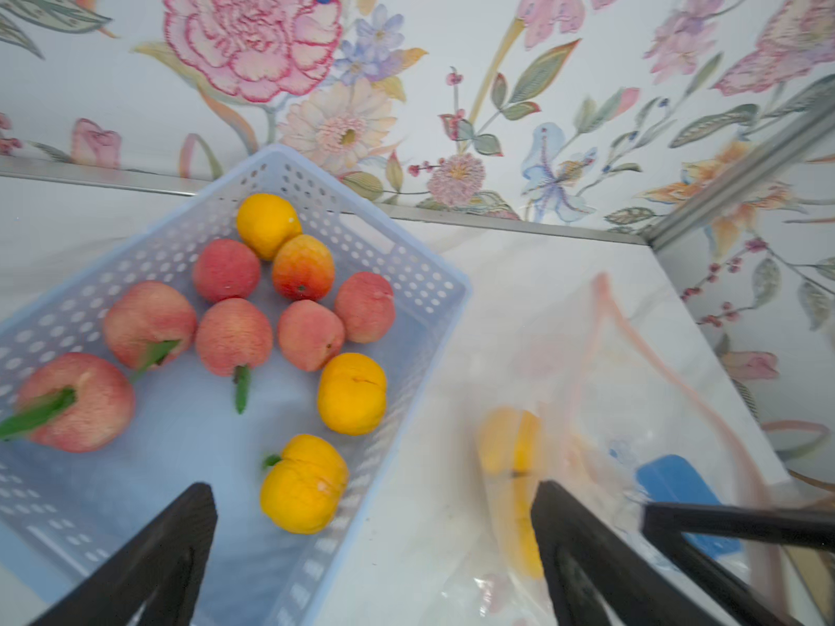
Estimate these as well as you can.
> Pick whichever of the green leaf at (55, 402) and the yellow fruit at (305, 481) is closer to the fingertips.
the yellow fruit
> Find the left/right offset of the fruit basket at (51, 507) relative to the tips of the gripper.
left by 21.4 cm
> Say whether the red peach at (225, 270) is left of the gripper. Reply YES or NO.
YES
> Is it an upward or downward move in the gripper's image to point at the fruit basket at (51, 507)?
down
> How much more forward travel do the fingers need to be level with the red peach at (225, 270)?
approx. 22.9 cm
